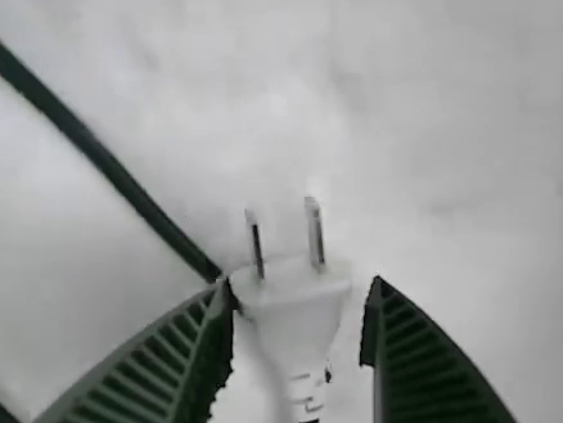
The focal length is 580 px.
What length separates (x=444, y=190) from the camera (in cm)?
11.8

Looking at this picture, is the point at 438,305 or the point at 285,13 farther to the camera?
the point at 438,305

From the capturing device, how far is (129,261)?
0.123m

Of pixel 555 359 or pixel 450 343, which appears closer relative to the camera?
pixel 450 343

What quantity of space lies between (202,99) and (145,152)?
0.050ft

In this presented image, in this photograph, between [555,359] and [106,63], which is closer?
[106,63]

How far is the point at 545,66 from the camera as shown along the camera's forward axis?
0.346 feet

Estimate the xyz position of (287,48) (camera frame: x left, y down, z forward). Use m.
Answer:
(-0.001, -0.029, 0.101)

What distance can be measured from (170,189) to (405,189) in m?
0.047

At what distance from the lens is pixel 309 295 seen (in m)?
0.115

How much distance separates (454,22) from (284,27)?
0.095ft

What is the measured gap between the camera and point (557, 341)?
141mm

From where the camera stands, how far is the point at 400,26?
100mm

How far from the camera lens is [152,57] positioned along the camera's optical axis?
101mm

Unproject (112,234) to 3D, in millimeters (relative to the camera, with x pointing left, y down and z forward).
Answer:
(35, 5, 119)

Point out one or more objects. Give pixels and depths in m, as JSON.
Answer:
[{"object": "white two-prong plug", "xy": [292, 296], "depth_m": 0.115}]

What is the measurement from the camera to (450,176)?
116 mm

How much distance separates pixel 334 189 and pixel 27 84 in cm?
6.0
